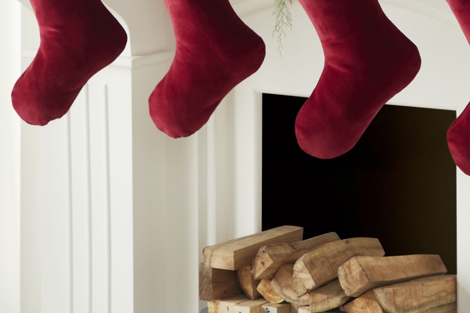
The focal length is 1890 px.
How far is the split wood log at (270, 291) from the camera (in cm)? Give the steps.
Endpoints: (261, 279), (277, 303)
True size: about 5.2 cm
Size in the image = sqrt((277 - 261)^2 + (303 - 279)^2) = 29 px
Distance from the camera = focal length * true size / size in the image = 1890 * 5.2 / 29 = 338.9 cm
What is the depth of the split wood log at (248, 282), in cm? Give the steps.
Endpoints: (240, 267), (258, 297)
True size: about 6.4 cm
Size in the image = sqrt((258 - 240)^2 + (297 - 267)^2) = 35 px
Distance from the camera = focal length * true size / size in the image = 1890 * 6.4 / 35 = 345.6 cm
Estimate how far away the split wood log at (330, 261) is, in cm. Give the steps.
Endpoints: (293, 282), (378, 240)
True size: about 17.1 cm
Size in the image = sqrt((378 - 293)^2 + (282 - 240)^2) = 95 px
Distance from the camera = focal length * true size / size in the image = 1890 * 17.1 / 95 = 340.2 cm
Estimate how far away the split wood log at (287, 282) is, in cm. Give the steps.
Endpoints: (283, 264), (304, 305)
True size: about 8.3 cm
Size in the image = sqrt((304 - 283)^2 + (305 - 264)^2) = 46 px
Distance from the camera = focal length * true size / size in the image = 1890 * 8.3 / 46 = 341.0 cm
